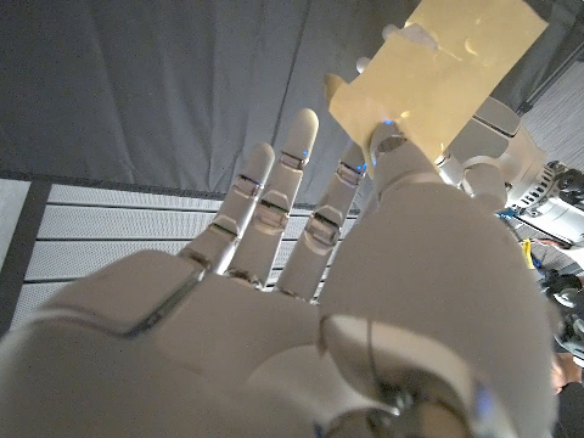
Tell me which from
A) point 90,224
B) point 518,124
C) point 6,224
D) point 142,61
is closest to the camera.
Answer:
point 518,124

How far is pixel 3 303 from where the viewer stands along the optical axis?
1222 millimetres

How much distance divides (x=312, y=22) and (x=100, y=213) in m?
1.501

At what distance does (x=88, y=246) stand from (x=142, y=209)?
0.315 metres

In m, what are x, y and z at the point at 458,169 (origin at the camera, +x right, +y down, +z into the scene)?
(0.169, -0.046, 0.262)

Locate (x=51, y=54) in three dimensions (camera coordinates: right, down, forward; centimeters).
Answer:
(-46.2, -29.4, 57.4)

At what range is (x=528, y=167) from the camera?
9.73 inches

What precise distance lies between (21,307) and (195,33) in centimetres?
136.2

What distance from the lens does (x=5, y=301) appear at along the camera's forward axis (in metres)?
1.229

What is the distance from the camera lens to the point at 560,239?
0.262 meters

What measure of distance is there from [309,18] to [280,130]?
264 mm

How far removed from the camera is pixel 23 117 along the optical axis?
0.663 m

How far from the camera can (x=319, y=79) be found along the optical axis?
27.21 inches

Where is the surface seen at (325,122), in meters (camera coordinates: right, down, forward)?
(0.101, -0.259, 0.791)

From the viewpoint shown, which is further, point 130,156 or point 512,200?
point 130,156

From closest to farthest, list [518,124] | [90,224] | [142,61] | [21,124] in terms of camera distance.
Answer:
1. [518,124]
2. [142,61]
3. [21,124]
4. [90,224]

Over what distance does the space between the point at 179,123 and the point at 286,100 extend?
27.9cm

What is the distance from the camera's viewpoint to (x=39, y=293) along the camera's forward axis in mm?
1293

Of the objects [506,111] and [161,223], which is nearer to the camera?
[506,111]

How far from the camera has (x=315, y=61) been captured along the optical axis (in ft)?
2.150

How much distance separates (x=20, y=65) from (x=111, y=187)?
0.331 meters

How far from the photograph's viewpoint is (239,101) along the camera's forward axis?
2.290 ft

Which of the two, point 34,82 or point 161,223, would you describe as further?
point 161,223
